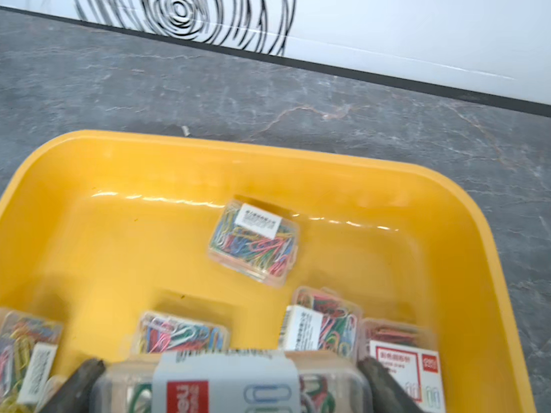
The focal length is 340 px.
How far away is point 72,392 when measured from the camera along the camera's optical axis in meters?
0.064

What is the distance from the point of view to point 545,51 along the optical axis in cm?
37.7

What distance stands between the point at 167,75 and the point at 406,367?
1.185ft

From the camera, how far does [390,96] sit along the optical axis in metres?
0.392

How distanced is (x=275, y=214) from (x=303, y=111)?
0.420 feet

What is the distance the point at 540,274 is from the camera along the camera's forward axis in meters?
0.318

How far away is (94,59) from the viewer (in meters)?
0.391

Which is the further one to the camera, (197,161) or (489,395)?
(197,161)

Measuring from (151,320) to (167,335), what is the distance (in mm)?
17

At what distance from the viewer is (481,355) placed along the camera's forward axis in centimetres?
22.9

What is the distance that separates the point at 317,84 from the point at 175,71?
0.173 m

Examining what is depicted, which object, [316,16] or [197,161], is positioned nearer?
[197,161]

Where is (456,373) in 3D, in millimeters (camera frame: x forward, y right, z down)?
(246, 116, 101)

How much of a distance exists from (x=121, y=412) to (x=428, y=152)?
36.2 cm

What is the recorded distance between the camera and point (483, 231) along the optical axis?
246mm

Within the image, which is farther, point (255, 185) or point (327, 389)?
point (255, 185)

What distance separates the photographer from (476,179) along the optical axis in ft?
1.160

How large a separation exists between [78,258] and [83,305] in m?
0.040

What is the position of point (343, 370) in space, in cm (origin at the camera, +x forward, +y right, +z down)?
(7.4, 1.3, 3.1)

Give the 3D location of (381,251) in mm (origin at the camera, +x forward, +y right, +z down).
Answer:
(305, 88, 35)

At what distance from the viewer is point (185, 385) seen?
65mm

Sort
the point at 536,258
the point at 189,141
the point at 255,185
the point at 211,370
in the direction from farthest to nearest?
the point at 536,258 > the point at 255,185 > the point at 189,141 > the point at 211,370

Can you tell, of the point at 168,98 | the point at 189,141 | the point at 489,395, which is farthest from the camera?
the point at 168,98
